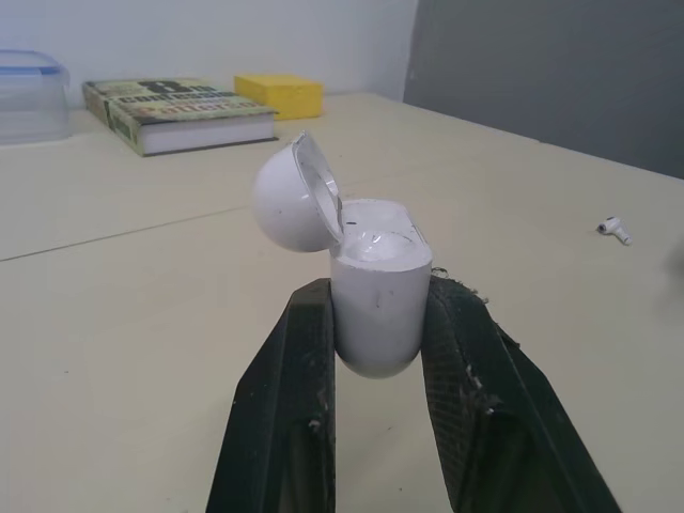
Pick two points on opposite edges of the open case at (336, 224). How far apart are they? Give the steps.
Actual size ≈ 4.9 cm
Endpoints: (287, 145), (417, 353)
Apparent size = √((417 − 287)² + (353 − 145)²) = 245 px
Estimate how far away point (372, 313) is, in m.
0.079
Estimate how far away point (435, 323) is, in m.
0.079
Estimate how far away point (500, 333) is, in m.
0.072
